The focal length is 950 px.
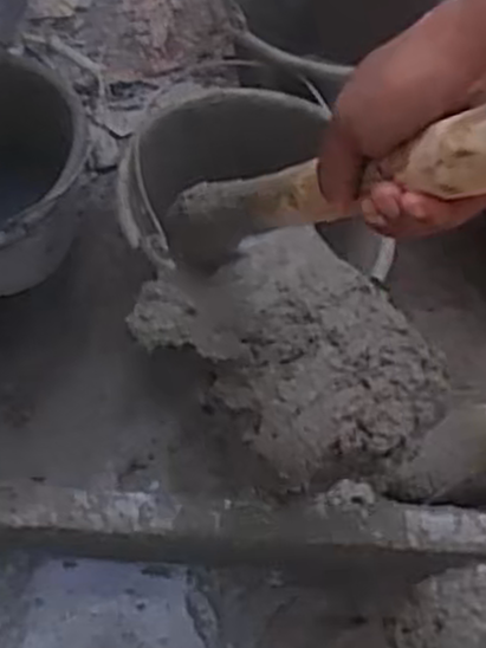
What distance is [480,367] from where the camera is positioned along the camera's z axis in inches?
46.38

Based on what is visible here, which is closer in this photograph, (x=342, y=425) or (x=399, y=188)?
(x=399, y=188)

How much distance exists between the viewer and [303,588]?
3.379ft

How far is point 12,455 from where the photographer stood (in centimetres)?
113.0

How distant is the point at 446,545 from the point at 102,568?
0.369 meters

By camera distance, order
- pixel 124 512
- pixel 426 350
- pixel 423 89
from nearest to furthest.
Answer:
1. pixel 423 89
2. pixel 426 350
3. pixel 124 512

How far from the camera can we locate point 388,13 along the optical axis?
1205mm

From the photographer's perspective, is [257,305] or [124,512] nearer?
[257,305]

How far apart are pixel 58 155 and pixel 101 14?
308 mm

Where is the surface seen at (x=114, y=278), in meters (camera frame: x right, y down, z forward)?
(-0.165, -0.058, 1.203)

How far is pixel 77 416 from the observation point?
115.2 cm

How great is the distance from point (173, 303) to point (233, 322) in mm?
51

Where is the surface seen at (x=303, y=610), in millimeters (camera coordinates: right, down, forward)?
(63, 303, 1022)

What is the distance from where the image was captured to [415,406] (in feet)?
2.538

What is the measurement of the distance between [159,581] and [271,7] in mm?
704

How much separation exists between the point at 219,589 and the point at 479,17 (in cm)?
77.2

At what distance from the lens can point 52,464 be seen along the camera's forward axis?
1.133 metres

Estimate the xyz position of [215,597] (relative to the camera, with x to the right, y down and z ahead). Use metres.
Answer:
(-0.030, 0.296, 1.036)

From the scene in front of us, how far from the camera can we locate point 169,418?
3.765ft

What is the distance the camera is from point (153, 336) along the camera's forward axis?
0.760 metres

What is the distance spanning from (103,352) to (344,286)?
44.5 cm

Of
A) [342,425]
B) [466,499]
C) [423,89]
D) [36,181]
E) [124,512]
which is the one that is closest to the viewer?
[423,89]
